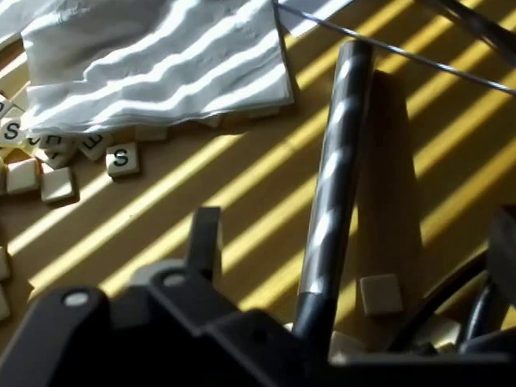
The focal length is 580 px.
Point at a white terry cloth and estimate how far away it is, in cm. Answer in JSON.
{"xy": [156, 49], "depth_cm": 36.4}
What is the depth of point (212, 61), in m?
0.355
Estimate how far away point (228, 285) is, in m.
0.298
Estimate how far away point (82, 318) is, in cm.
10.4
